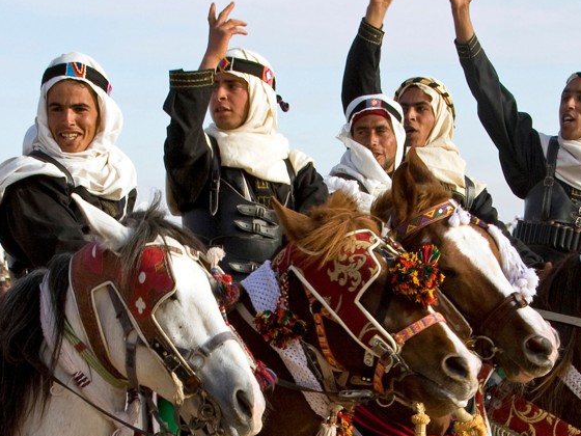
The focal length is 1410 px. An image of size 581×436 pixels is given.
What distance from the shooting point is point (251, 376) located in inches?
177

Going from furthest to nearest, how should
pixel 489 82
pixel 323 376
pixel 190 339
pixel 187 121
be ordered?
pixel 489 82 > pixel 187 121 > pixel 323 376 > pixel 190 339

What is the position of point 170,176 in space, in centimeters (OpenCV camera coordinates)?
(-61, -21, 713)

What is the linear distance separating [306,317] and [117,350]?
3.91ft

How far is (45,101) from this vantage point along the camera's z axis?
650 centimetres

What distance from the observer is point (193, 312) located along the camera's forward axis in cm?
459

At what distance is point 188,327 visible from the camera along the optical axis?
4571 millimetres

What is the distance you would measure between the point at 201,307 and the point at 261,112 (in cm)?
304

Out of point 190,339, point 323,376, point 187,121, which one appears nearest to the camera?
point 190,339

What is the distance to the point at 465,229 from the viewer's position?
5982 mm

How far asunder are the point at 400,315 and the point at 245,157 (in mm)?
2024

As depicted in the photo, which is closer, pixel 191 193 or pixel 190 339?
pixel 190 339

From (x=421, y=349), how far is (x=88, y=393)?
1.36 m

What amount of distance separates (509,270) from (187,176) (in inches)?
69.8

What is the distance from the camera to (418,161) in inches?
242

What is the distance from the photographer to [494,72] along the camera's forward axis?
9.02m

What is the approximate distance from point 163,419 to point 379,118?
3764mm

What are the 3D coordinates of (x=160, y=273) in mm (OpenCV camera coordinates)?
(-424, 181, 4589)

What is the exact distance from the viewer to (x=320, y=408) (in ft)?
18.2

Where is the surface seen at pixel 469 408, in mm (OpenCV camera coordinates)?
(747, 797, 6000)

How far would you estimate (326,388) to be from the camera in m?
5.58

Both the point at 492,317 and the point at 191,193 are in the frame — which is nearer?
the point at 492,317
